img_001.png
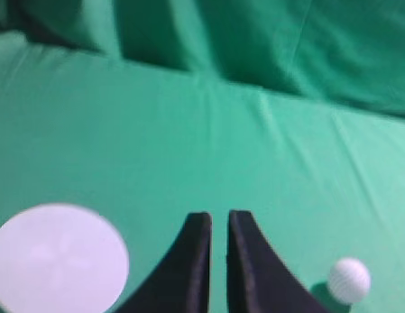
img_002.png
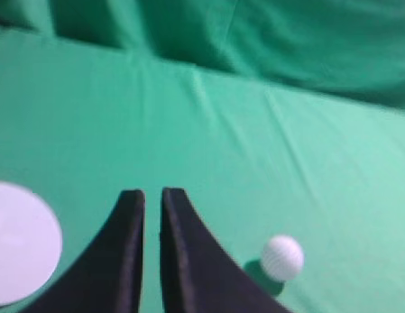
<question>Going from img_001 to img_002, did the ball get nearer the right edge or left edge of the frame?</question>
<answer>left edge</answer>
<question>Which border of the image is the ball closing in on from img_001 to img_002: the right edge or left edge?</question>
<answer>left edge</answer>
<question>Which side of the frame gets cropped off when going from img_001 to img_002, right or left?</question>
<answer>left</answer>
